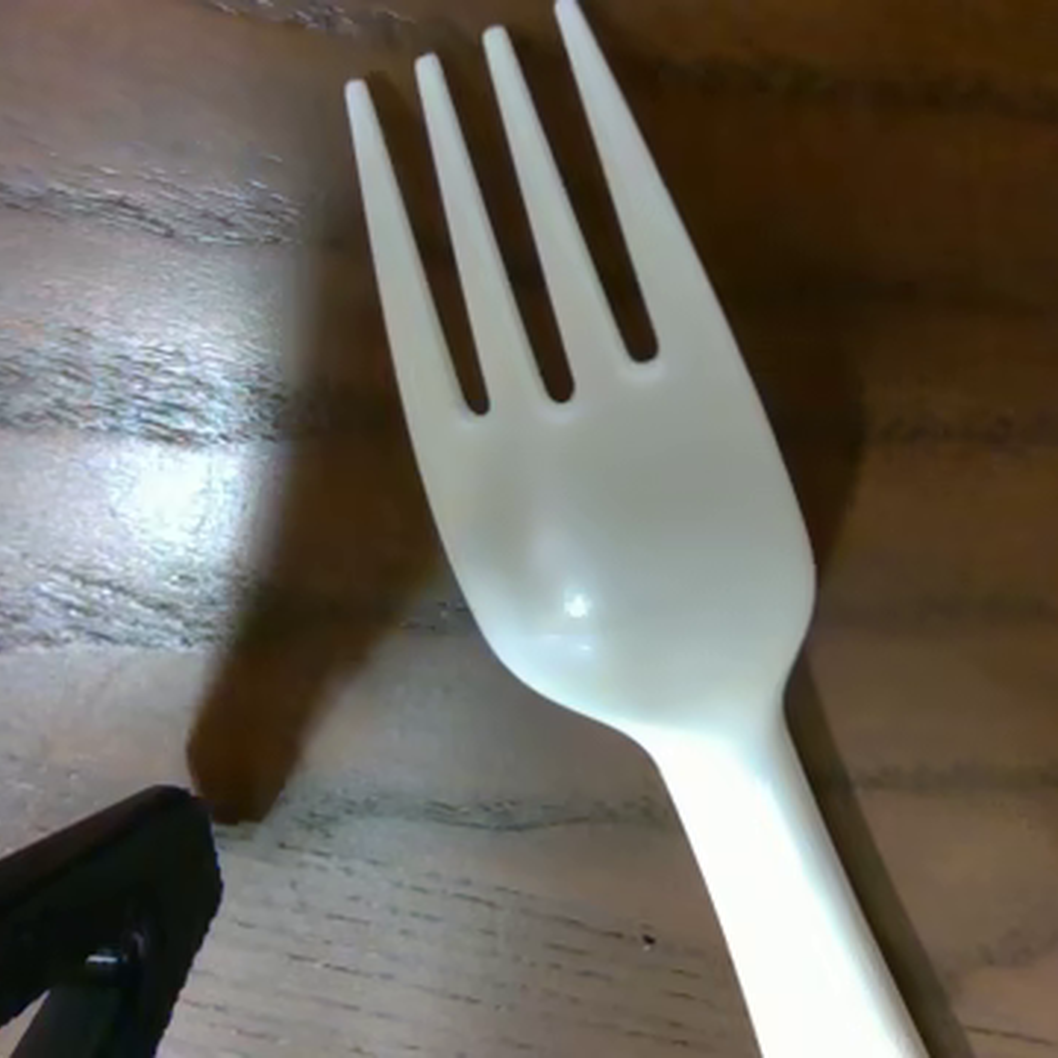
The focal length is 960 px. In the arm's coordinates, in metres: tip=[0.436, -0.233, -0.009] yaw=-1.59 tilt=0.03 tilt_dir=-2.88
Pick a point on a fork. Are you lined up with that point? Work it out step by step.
Fork: at (612, 501)
Spot straight below the gripper: (650, 850)
Error right in the image ~ -0.003 m
Error up in the image ~ 0.044 m
Image right, in the arm's axes = (cos(yaw), sin(yaw)) = (cos(-1.59), sin(-1.59)) = (-0.019, -1.000)
Image up, in the arm's axes = (-sin(yaw), cos(yaw)) = (1.000, -0.019)
Move = error right * image right + error up * image up = -0.003 * (-0.019, -1.000) + 0.044 * (1.000, -0.019) = (0.044, 0.002) m
Target = tip + move = (0.436, -0.233) + (0.044, 0.002) = (0.480, -0.231) m
Length of the move = sqrt(0.044**2 + 0.002**2) = 0.044 m
Lined up (within 0.02 m)? 0.044 >= 0.02, so no
